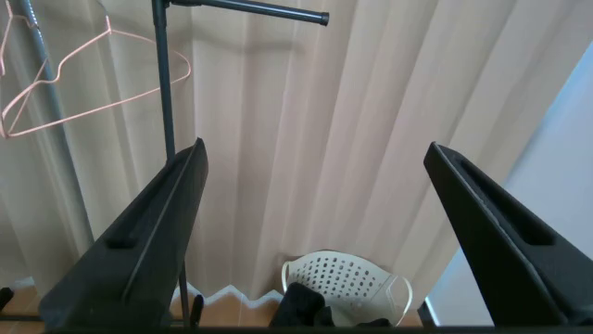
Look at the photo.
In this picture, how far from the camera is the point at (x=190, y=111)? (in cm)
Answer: Approximately 85.4 centimetres.
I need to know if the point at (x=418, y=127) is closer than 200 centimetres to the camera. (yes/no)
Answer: Yes
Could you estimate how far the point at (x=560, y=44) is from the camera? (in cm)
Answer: That's 76.7 centimetres.
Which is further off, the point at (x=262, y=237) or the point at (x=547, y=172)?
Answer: The point at (x=262, y=237) is further away.
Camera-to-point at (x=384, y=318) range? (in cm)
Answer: 112.5 centimetres.
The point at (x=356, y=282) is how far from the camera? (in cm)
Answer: Roughly 129.1 centimetres from the viewpoint.
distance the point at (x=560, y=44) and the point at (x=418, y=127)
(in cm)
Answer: Roughly 39.3 centimetres.
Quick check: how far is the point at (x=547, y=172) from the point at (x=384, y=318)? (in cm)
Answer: Roughly 72.9 centimetres.
